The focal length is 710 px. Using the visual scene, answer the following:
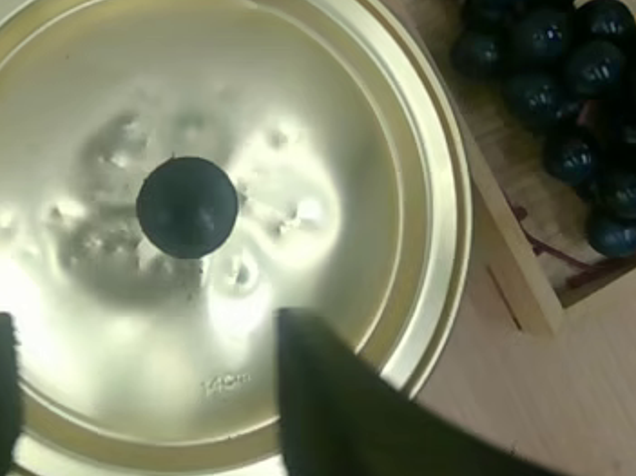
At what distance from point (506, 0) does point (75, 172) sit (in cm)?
16.4

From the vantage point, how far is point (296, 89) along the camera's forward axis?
0.21 m

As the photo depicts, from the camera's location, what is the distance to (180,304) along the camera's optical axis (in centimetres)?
19.5

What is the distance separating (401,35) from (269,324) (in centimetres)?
9.4

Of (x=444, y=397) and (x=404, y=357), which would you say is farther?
(x=444, y=397)

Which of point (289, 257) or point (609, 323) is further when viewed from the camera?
point (609, 323)

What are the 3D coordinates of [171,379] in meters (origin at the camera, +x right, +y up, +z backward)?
(-0.041, -0.039, -0.198)

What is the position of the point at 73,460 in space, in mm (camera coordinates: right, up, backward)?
(-67, -61, -191)

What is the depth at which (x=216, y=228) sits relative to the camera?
17.6cm

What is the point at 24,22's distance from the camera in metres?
0.19

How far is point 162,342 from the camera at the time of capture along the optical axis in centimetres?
19.6

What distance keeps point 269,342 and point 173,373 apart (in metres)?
0.03

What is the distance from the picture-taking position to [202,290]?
196 mm

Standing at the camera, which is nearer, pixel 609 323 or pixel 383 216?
pixel 383 216

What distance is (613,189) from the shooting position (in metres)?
0.26

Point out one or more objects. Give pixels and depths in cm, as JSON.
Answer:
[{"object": "thin metal lid", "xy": [178, 66], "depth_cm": 19.9}]

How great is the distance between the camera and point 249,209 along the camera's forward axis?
0.652ft

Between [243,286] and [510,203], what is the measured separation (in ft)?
0.45
